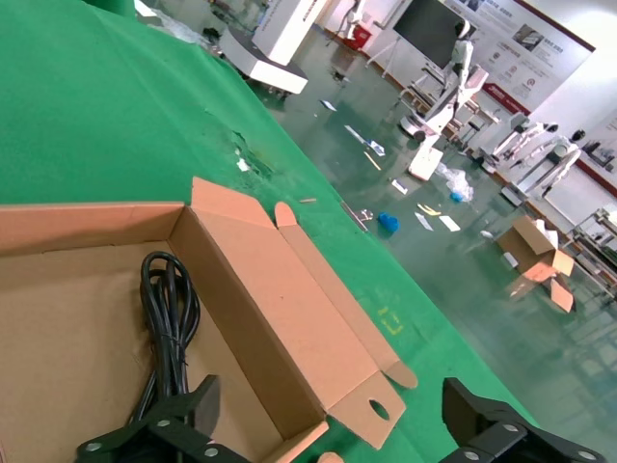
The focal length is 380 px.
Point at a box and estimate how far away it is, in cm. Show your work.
Location: (541, 260)
Opposite edges: (509, 230), (555, 273)
Span in pixels = sqrt((555 - 509)^2 + (273 - 230)^2) = 63 px
Real span: about 59.3 cm
Distance from the camera = focal length * real span / span in pixels = 380 * 59.3 / 63 = 357.7 cm
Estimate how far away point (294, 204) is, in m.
0.61
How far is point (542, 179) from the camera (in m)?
5.81
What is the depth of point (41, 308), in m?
0.28
